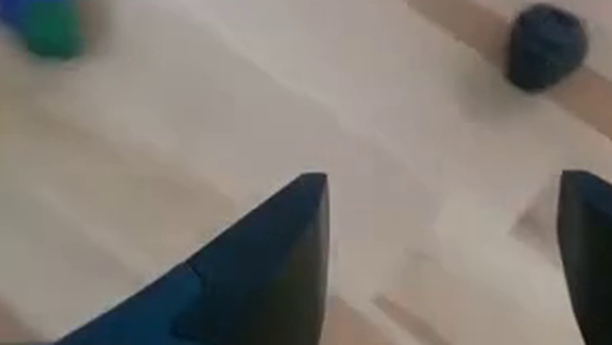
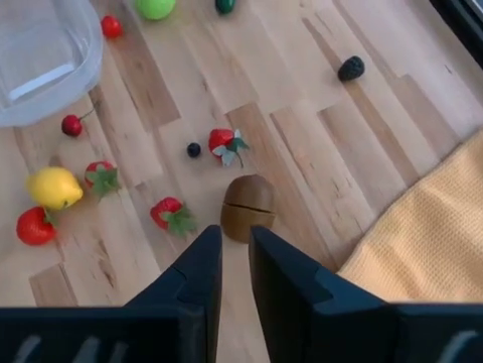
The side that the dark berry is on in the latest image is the right.
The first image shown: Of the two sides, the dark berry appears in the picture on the right.
